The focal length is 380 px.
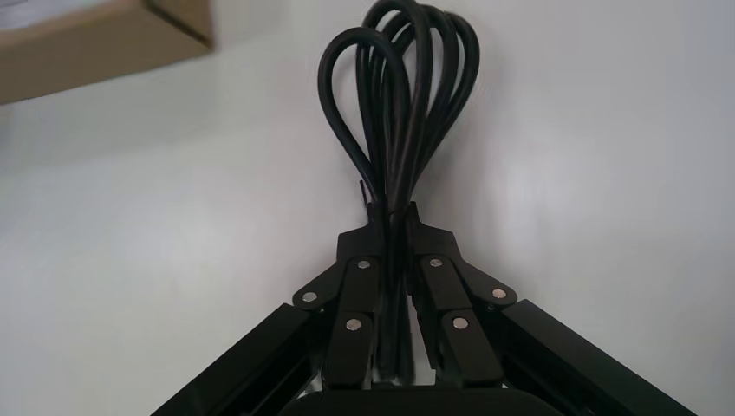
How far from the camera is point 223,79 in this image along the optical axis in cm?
47.4
